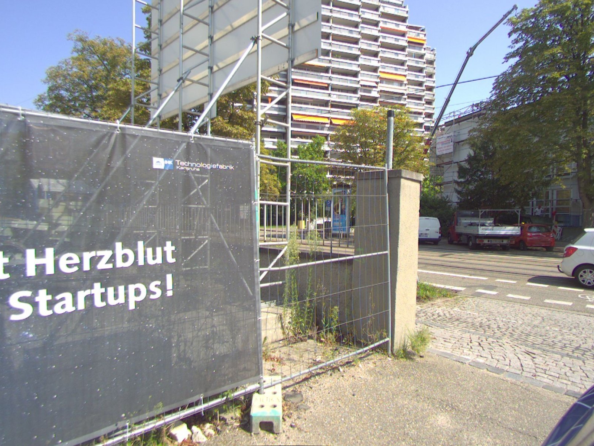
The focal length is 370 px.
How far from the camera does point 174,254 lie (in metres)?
2.42

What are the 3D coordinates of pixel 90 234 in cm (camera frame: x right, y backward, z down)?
(-119, -210, 6)

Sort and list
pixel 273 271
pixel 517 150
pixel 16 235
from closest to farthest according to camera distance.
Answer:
pixel 16 235, pixel 273 271, pixel 517 150

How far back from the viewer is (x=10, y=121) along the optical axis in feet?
6.14

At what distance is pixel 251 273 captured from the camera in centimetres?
596

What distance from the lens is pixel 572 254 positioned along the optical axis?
31.5 feet

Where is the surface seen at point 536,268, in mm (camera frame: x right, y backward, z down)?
(7883, -12267, 1423)

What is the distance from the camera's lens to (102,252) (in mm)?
2136

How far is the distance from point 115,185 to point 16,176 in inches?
18.9

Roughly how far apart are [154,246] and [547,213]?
35115mm

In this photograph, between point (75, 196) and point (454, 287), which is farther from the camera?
point (454, 287)

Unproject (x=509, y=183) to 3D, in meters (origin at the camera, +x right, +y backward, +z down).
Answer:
(14.02, -24.54, -2.52)

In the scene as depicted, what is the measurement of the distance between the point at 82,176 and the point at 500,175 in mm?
23278

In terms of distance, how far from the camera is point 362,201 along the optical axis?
4.32 metres

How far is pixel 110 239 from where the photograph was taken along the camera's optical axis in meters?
2.17

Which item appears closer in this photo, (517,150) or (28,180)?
(28,180)

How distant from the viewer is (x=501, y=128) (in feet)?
65.8

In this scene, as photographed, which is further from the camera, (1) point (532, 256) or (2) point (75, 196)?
(1) point (532, 256)

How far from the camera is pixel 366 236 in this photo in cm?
428

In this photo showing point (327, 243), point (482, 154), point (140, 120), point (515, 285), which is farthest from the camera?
point (482, 154)

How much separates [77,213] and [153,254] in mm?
489

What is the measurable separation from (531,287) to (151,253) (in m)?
9.51

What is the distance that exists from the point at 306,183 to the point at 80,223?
156ft
